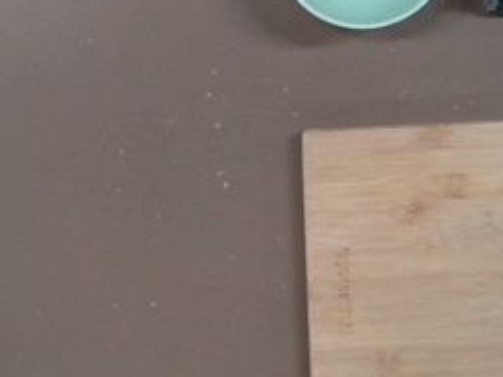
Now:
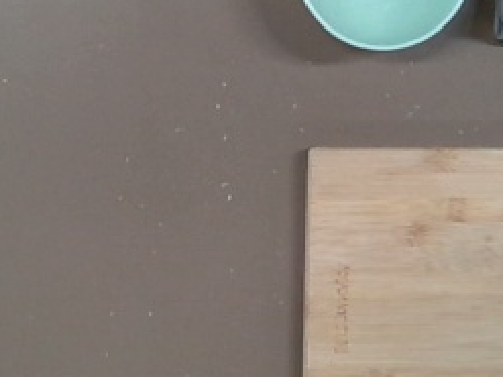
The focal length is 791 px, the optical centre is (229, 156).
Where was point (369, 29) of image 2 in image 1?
[355, 8]
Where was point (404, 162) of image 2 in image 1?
[398, 140]
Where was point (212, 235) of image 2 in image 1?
[211, 223]
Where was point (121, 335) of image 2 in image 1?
[126, 326]
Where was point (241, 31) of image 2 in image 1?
[227, 18]
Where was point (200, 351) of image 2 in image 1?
[206, 339]
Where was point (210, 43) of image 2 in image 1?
[198, 32]
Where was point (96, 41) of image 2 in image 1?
[84, 37]
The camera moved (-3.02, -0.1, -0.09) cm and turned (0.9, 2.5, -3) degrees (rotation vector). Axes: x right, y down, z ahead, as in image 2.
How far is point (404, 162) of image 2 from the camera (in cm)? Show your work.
Same point in image 1: (398, 140)
Lens distortion: small
With the camera's turn undone = (398, 140) rotated by (-0.9, -2.5, 3) degrees = (362, 160)
Shift in x = 362 - 404 = -42 px
Pixels from centre = 362 - 229 = 133 px
Depth = (focal length * move right - pixels from centre * move ahead) / shift = (791 * (-3.02) - 133 * (-0.09)) / (-42) = (-2388.82 - (-11.97)) / (-42) = -2376.85 / (-42) = 56.6 cm
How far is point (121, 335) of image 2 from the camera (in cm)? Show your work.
Same point in image 1: (126, 326)
Lens distortion: small
With the camera's turn undone = (126, 326) rotated by (-0.9, -2.5, 3) degrees = (81, 334)
Shift in x = 81 - 121 = -40 px
Pixels from centre = 81 - 229 = -148 px
Depth = (focal length * move right - pixels from centre * move ahead) / shift = (791 * (-3.02) - (-148) * (-0.09)) / (-40) = (-2388.82 - 13.32) / (-40) = -2402.14 / (-40) = 60.1 cm
